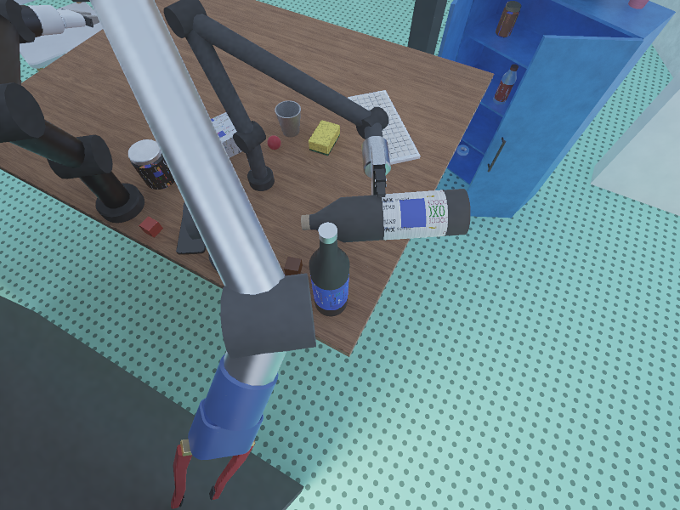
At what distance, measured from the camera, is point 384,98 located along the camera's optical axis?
1.144 m

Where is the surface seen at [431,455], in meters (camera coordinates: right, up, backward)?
(0.343, -0.751, -1.341)

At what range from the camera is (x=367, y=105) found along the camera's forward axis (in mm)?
1127

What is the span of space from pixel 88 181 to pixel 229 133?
36.4cm

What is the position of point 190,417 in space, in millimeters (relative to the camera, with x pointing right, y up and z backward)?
(-535, -584, -1282)

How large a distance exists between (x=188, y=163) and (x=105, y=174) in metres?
0.615

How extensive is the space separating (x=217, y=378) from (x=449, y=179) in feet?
6.044

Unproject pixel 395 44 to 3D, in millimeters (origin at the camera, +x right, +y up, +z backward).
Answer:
(205, 773, -1313)

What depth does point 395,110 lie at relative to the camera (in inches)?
44.18

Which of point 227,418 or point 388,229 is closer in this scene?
point 227,418

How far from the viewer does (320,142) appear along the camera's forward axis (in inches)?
40.13

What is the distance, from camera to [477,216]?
1.862m

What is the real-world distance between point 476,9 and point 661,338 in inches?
63.00

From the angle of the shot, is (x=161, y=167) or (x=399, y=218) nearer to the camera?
(x=399, y=218)

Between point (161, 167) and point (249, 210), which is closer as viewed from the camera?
point (249, 210)

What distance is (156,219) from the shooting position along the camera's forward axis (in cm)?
93.4

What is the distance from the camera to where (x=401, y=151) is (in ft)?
3.401

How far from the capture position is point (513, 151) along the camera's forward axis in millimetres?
1461

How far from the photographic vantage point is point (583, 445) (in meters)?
1.359

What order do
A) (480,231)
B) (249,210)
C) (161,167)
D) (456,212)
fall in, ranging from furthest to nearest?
(480,231), (161,167), (456,212), (249,210)

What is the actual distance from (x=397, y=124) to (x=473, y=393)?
108.7 centimetres

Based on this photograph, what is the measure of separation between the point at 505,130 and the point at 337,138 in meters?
0.721

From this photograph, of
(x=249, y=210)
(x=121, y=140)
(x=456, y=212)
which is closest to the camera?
(x=249, y=210)
